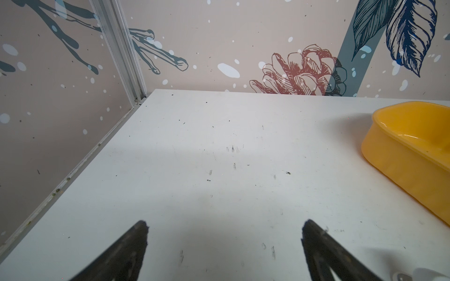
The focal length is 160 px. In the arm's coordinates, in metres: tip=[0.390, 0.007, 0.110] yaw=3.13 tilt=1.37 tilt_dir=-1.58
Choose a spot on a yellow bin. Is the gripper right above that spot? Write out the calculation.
Yellow bin: pixel (405, 146)
Going straight down, the gripper lands at: (222, 277)
Offset right in the image: about 0.233 m
Offset up in the image: about 0.105 m
Image right, in the arm's axes = (cos(yaw), sin(yaw)) = (cos(3.13), sin(3.13)) = (-1.000, 0.012)
Image up, in the arm's axes = (-sin(yaw), cos(yaw)) = (-0.012, -1.000)
Move = offset right * image right + offset up * image up = 0.233 * (-1.000, 0.012) + 0.105 * (-0.012, -1.000) = (-0.234, -0.102) m
Goal = tip + move = (0.390, 0.007) + (-0.234, -0.102) = (0.156, -0.095) m
Length of the move = sqrt((-0.234)^2 + (-0.102)^2) = 0.255 m
Lined up (within 0.02 m)? 0.255 >= 0.02, so no
